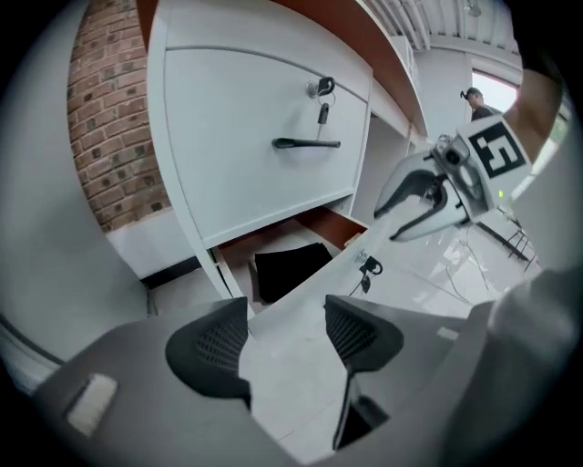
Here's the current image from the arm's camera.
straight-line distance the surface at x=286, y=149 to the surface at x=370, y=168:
74 cm.
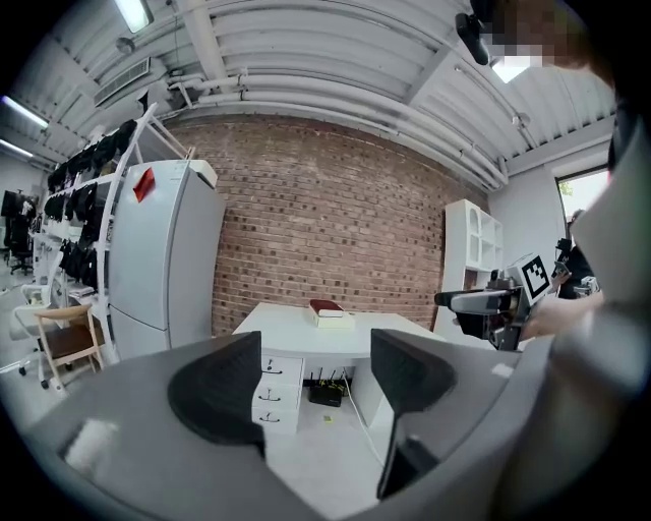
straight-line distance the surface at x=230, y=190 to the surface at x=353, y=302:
144 cm.
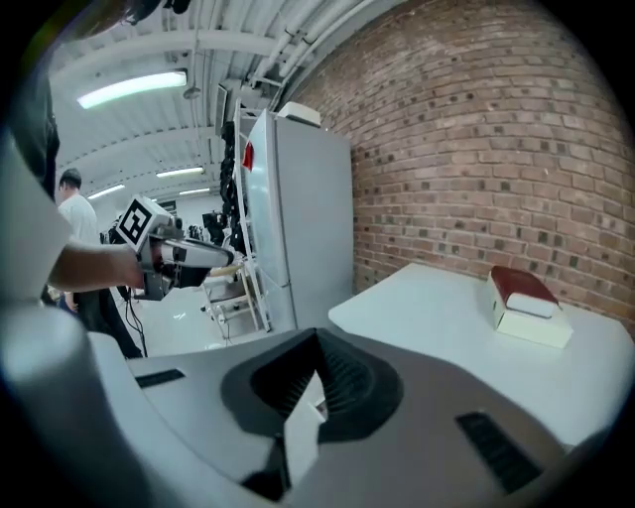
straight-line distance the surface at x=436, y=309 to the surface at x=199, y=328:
202 cm.
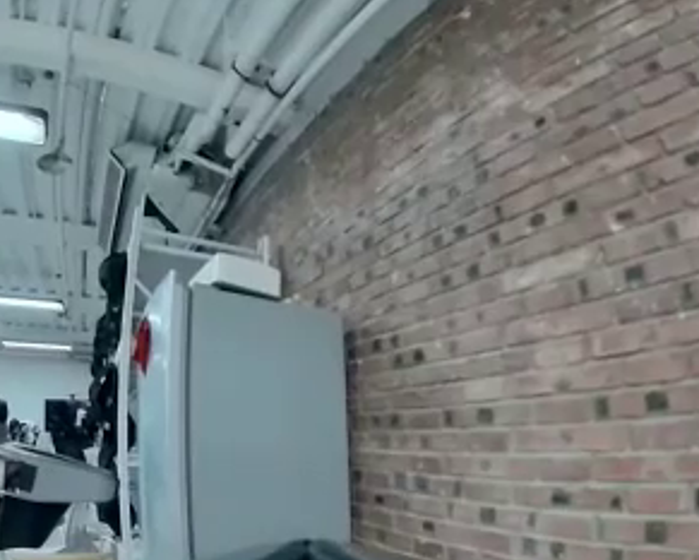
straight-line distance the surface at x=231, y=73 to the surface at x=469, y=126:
102 cm.
